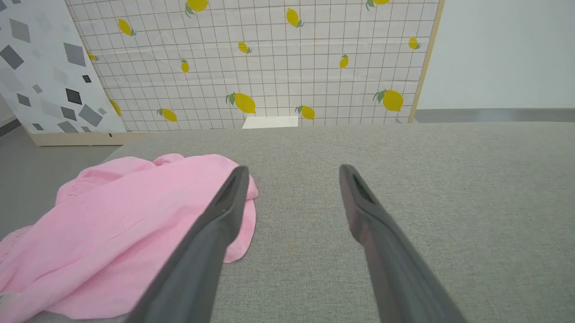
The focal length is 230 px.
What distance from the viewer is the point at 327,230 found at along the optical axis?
0.256 m

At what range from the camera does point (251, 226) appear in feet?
0.843

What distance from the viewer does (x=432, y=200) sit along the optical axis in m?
0.283

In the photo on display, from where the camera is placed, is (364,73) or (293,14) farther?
(364,73)

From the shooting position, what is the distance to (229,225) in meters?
0.086

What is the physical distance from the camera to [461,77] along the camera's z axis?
3.318 ft

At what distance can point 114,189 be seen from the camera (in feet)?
0.838

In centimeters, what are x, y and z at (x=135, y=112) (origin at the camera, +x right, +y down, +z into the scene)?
(-65.8, -21.4, 99.0)

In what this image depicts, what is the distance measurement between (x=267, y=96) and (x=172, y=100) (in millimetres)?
394

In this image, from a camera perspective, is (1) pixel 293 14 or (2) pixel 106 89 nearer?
(1) pixel 293 14

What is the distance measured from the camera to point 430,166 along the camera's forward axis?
333mm

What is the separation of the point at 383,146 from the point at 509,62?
1064 mm

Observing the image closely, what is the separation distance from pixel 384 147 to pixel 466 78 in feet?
3.168

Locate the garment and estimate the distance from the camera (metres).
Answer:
[125,231], 0.220 metres

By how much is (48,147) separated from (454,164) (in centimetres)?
168.3

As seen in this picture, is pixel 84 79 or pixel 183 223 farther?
pixel 84 79

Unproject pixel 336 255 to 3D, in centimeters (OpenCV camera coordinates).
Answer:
(4.9, 9.3, 23.4)

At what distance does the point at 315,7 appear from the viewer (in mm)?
735
